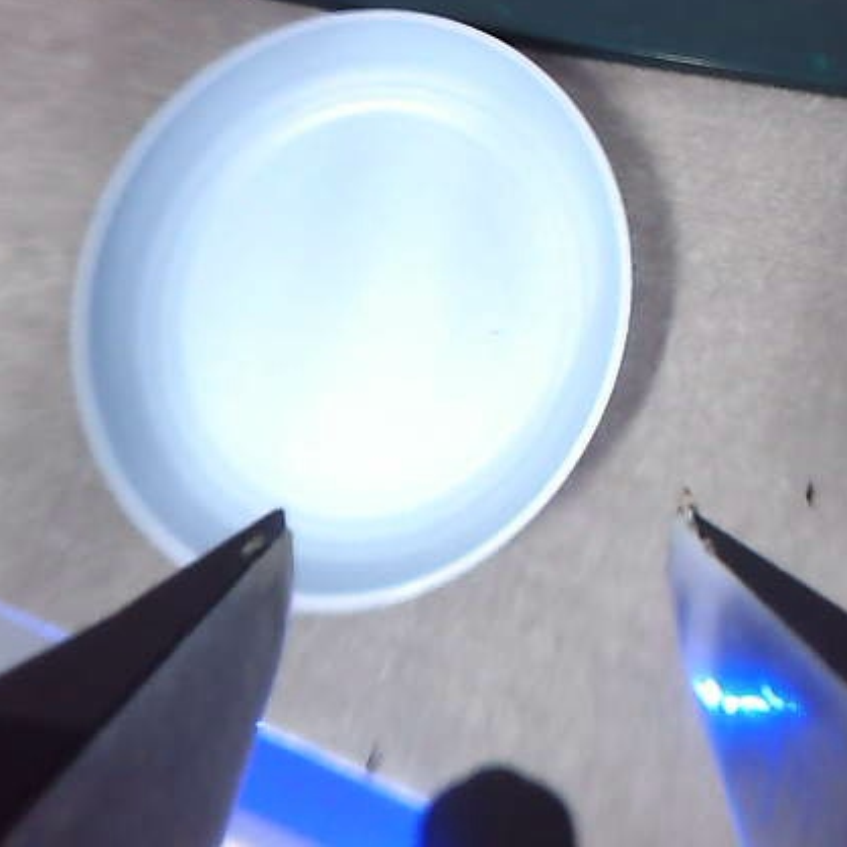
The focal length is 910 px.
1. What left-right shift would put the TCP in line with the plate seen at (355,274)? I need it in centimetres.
4.5 centimetres to the left
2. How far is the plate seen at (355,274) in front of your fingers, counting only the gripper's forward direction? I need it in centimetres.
roughly 20.2 centimetres
